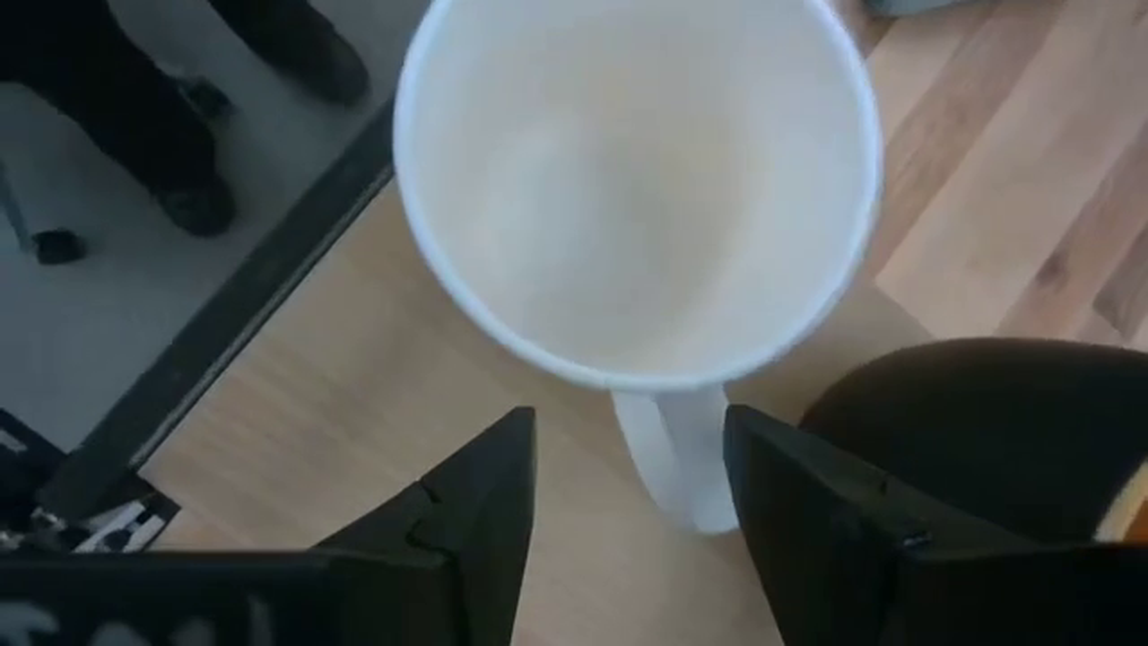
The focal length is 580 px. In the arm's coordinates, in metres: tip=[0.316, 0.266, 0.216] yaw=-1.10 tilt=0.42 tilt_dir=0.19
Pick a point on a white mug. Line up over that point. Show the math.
White mug: at (639, 135)
Going straight down, the gripper lands at: (574, 390)
Error right in the picture: about 0.004 m
Error up in the picture: about 0.059 m
Picture right, in the arm's axes = (cos(yaw), sin(yaw)) = (cos(-1.10), sin(-1.10)) = (0.454, -0.891)
Picture up, in the arm's axes = (-sin(yaw), cos(yaw)) = (0.891, 0.454)
Move = error right * picture right + error up * picture up = 0.004 * (0.454, -0.891) + 0.059 * (0.891, 0.454) = (0.054, 0.023) m
Target = tip + move = (0.316, 0.266) + (0.054, 0.023) = (0.370, 0.289) m
Length of the move = sqrt(0.054^2 + 0.023^2) = 0.059 m
Already lined up (within 0.02 m)? 0.059 >= 0.02, so no
